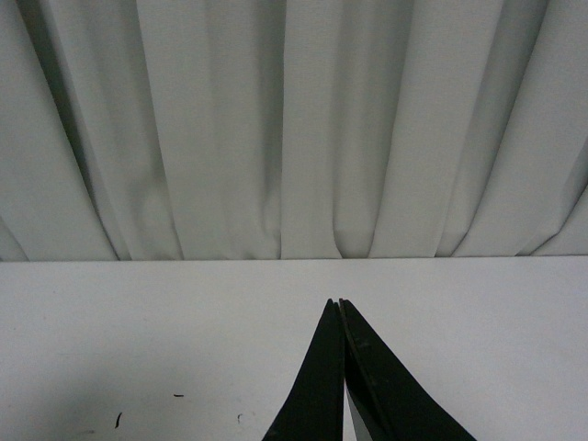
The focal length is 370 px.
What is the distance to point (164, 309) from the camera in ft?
1.510

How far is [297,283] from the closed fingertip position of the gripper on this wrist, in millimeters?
404

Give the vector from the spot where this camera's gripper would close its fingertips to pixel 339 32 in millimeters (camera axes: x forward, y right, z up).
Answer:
(253, 36, 209)

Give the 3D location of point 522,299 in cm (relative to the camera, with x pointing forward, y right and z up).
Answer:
(47.4, 29.8, -9.7)

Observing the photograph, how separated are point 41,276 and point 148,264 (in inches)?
5.71

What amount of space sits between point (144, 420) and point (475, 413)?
31.0 cm

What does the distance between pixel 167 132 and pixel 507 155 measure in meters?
0.395

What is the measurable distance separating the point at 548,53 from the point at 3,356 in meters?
0.656

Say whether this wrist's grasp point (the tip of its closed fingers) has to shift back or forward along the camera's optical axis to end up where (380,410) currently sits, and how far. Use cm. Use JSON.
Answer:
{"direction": "back", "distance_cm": 3.8}

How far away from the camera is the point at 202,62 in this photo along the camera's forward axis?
0.362m

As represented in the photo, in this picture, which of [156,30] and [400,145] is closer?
[156,30]

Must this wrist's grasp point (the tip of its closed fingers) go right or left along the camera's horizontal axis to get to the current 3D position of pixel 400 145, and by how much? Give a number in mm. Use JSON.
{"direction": "right", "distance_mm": 112}

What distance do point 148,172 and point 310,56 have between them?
0.244 meters

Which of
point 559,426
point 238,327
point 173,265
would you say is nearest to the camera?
point 559,426

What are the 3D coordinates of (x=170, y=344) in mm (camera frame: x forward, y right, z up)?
(415, -141, -136)

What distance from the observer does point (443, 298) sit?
18.68 inches

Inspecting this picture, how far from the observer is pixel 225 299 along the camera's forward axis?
476mm

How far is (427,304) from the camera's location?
465 mm

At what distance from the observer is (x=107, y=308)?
460mm

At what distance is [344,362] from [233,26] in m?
0.359

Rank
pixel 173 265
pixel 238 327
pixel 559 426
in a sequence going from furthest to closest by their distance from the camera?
pixel 173 265 → pixel 238 327 → pixel 559 426

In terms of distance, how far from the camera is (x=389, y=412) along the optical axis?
2.43 inches

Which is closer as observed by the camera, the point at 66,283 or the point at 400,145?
the point at 400,145

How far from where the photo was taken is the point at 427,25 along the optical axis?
344mm

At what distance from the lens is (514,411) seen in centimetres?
34.5

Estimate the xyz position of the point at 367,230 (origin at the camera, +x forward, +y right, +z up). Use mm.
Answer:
(510, 102, -7)

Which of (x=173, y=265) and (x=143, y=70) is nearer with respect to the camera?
(x=143, y=70)
